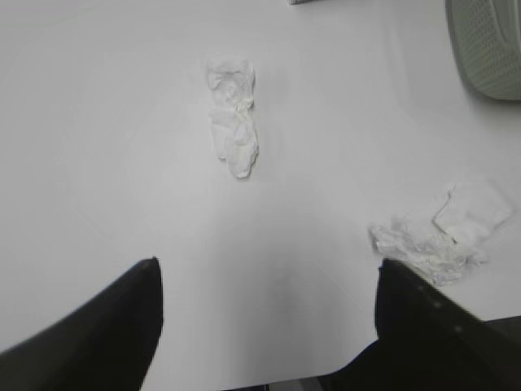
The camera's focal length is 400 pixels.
| gripper lateral delta to the basket located at (488, 49) | Right: 17.0 centimeters |
| the basket located at (488, 49) depth along approach from the gripper tips | 22.5 centimeters |
| Fingers up or down in cam image for the basket located at (488, 49) | Up |
